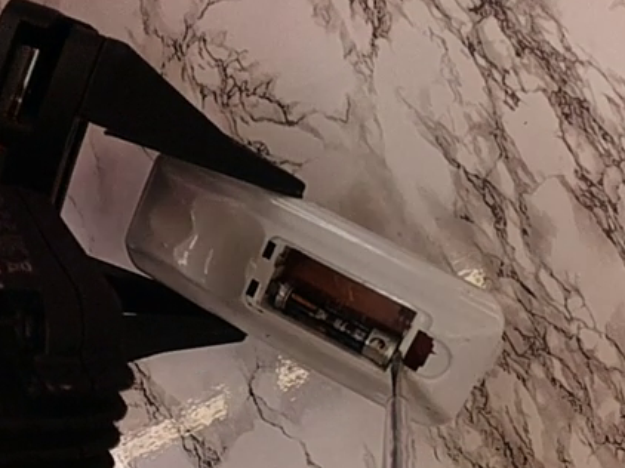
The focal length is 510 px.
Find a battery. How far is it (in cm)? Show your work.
Location: (293, 301)
Edges: (270, 287), (393, 354)
Apparent span = √((393 - 270)² + (354 - 287)²) = 140 px
Real span ≈ 4.5 cm
Depth = focal length × real span / apparent span = 510 × 4.5 / 140 = 16.4 cm
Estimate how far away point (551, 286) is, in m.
0.280
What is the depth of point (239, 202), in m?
0.156
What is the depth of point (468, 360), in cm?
15.4
